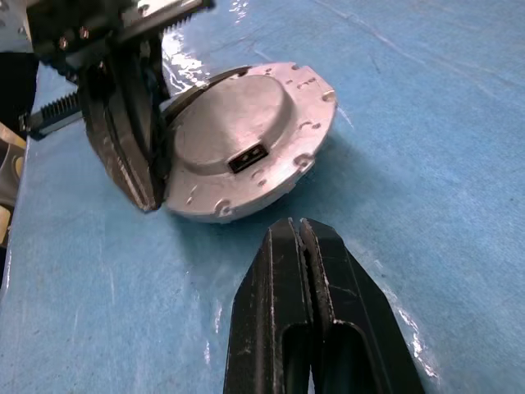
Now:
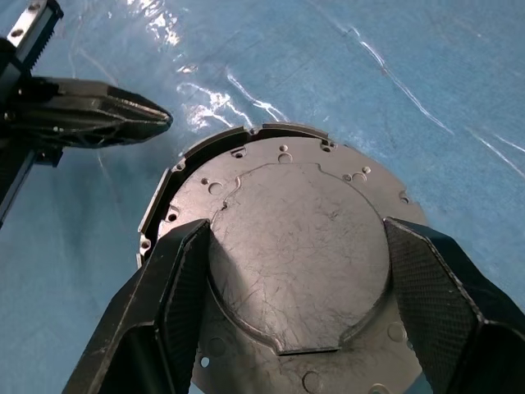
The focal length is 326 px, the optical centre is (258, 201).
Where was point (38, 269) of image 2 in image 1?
[85, 177]
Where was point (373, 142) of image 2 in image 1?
[363, 71]
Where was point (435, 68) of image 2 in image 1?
[413, 29]
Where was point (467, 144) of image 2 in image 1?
[433, 67]
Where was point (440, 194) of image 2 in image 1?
[413, 95]
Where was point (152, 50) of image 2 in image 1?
[197, 42]
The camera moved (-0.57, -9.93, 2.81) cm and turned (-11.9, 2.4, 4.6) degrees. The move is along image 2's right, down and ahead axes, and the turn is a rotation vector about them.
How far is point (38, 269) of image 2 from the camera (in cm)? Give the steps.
Match in image 1: (85, 177)
Lens distortion: small
Corrected for the turn = (85, 177) rotated by (11.9, -2.4, -4.6) degrees = (57, 121)
Shift in y = 121 - 269 = -148 px
Pixels from centre = 121 - 201 = -80 px
Depth = (focal length · move down - pixels from centre · move ahead) / shift = (326 · (-9.93) - (-80) · 2.81) / (-148) = (-3237.18 - (-224.8)) / (-148) = -3012.38 / (-148) = 20.4 cm
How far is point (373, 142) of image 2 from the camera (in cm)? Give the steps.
Match in image 1: (363, 71)
Lens distortion: small
Corrected for the turn = (363, 71) rotated by (11.9, -2.4, -4.6) degrees = (345, -22)
Shift in y = -22 - 142 = -164 px
Pixels from centre = -22 - 201 = -223 px
Depth = (focal length · move down - pixels from centre · move ahead) / shift = (326 · (-9.93) - (-223) · 2.81) / (-164) = (-3237.18 - (-626.63)) / (-164) = -2610.55 / (-164) = 15.9 cm
